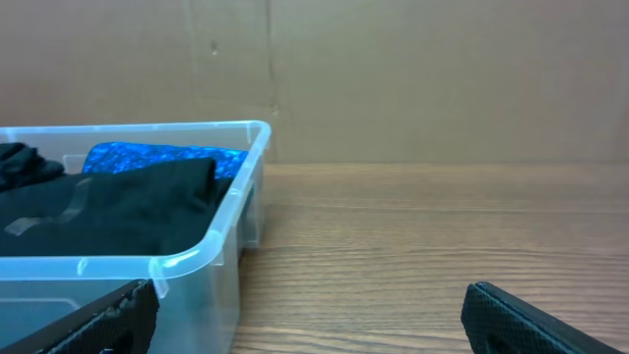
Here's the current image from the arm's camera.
Find the depth of the brown wall near column 415, row 78. Give it in cm.
Answer:
57.1cm
How do the point at column 310, row 33 and the point at column 563, row 213 compare, which is closer to the camera?
Answer:
The point at column 563, row 213
What distance is there between the brown wall near column 415, row 78 and the point at column 563, row 213 (cm)?
Answer:
30.1cm
Depth of the point at column 246, row 250 from the viewer (cm)?
Answer:
40.8cm
Who's farther from the camera here, the point at column 504, row 322 or the point at column 220, row 304?
Answer:
The point at column 220, row 304
Need the closer of the point at column 489, row 210 and the point at column 31, row 57 to the camera.
Answer:
The point at column 489, row 210
